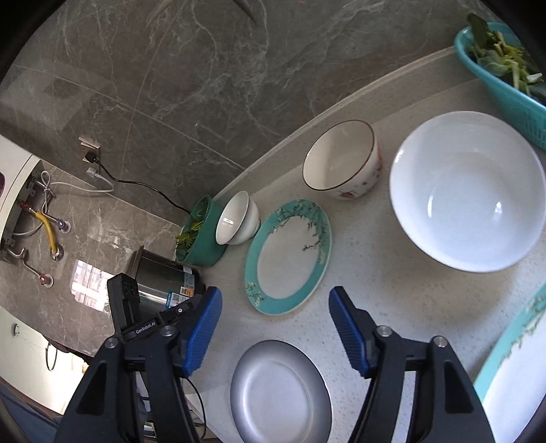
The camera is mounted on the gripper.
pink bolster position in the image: not in view
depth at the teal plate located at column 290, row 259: 32.6 centimeters
